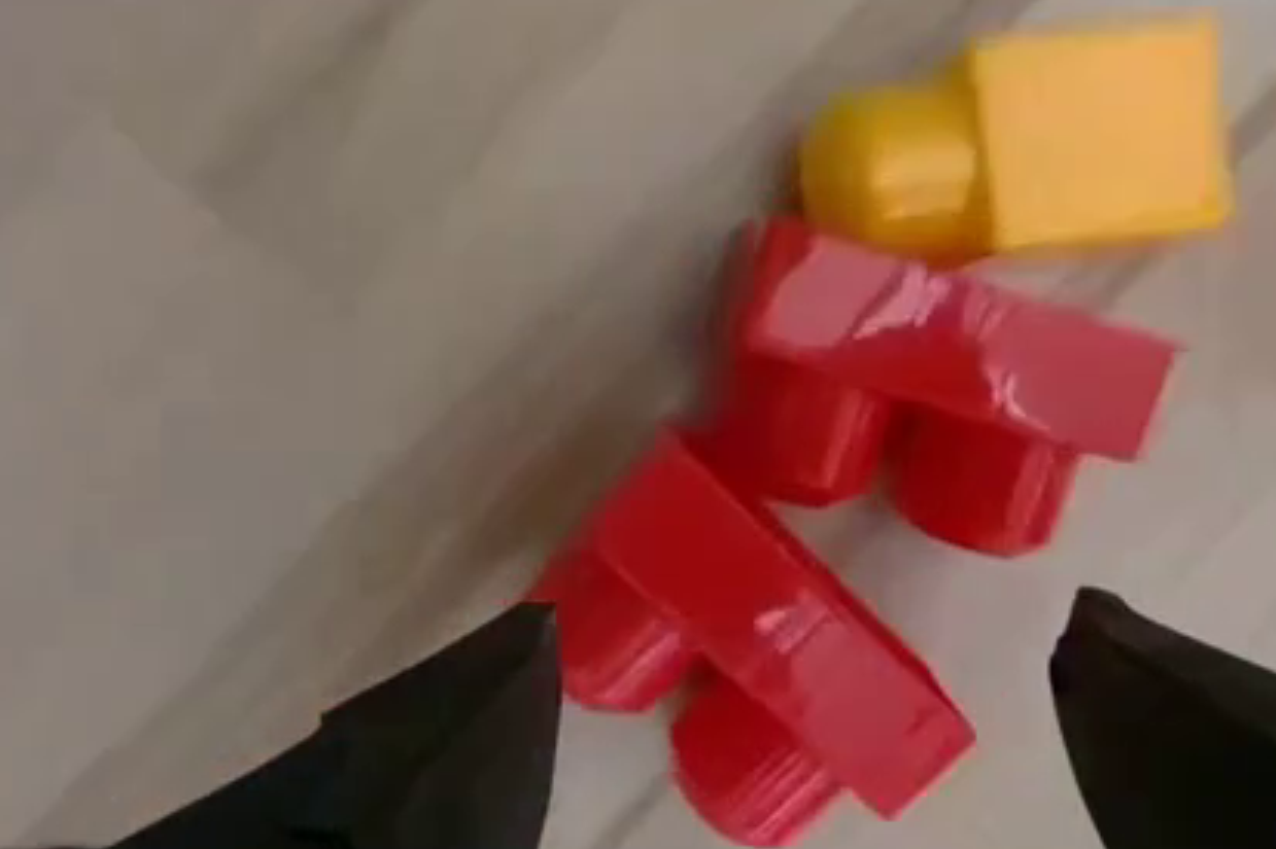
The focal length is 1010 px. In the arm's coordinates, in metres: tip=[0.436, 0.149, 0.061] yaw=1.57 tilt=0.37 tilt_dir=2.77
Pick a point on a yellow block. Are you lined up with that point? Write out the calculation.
Yellow block: pixel (1052, 149)
Where the gripper would land: (755, 599)
Gap right in the picture ≈ 0.043 m
Gap up in the picture ≈ 0.064 m
Picture right, in the arm's axes = (cos(yaw), sin(yaw)) = (cos(1.57), sin(1.57)) = (0.001, 1.000)
Picture up, in the arm's axes = (-sin(yaw), cos(yaw)) = (-1.000, 0.001)
Move = gap right × picture right + gap up × picture up = 0.043 × (0.001, 1.000) + 0.064 × (-1.000, 0.001) = (-0.064, 0.043) m
Target = tip + move = (0.436, 0.149) + (-0.064, 0.043) = (0.372, 0.192) m
Distance to move = √((-0.064)² + 0.043²) = 0.077 m
Lined up (within 0.02 m)? 0.077 ≥ 0.02, so no
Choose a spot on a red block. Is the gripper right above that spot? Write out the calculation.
Red block: pixel (906, 365)
Where the gripper would land: (755, 599)
Gap right in the picture ≈ 0.022 m
Gap up in the picture ≈ 0.032 m
Picture right, in the arm's axes = (cos(yaw), sin(yaw)) = (cos(1.57), sin(1.57)) = (0.001, 1.000)
Picture up, in the arm's axes = (-sin(yaw), cos(yaw)) = (-1.000, 0.001)
Move = gap right × picture right + gap up × picture up = 0.022 × (0.001, 1.000) + 0.032 × (-1.000, 0.001) = (-0.032, 0.022) m
Target = tip + move = (0.436, 0.149) + (-0.032, 0.022) = (0.404, 0.171) m
Distance to move = √((-0.032)² + 0.022²) = 0.039 m
Lined up (within 0.02 m)? 0.039 ≥ 0.02, so no
